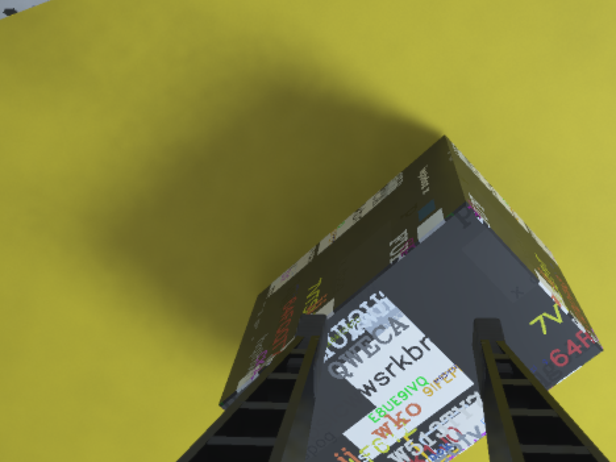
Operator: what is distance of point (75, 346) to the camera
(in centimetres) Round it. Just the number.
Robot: 32
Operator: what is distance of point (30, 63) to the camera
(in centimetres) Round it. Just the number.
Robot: 27
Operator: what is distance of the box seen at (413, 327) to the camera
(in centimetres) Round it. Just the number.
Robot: 21
